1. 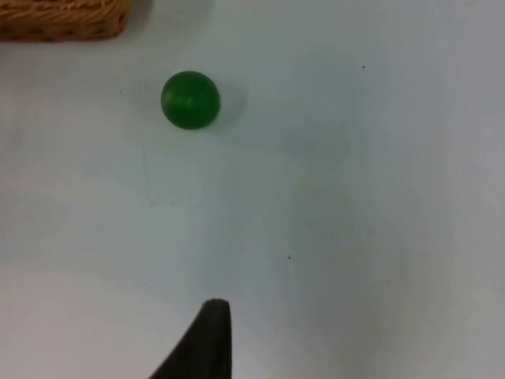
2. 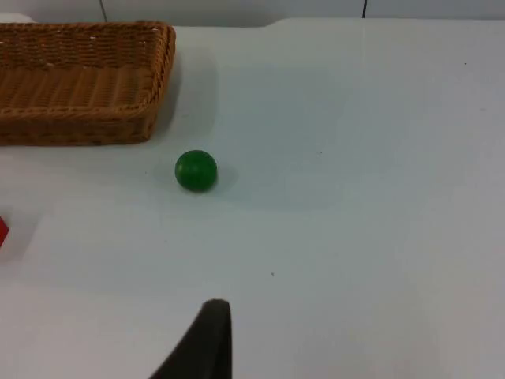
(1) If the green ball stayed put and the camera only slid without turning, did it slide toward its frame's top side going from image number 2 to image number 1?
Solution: no
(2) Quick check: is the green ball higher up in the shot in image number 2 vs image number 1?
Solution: no
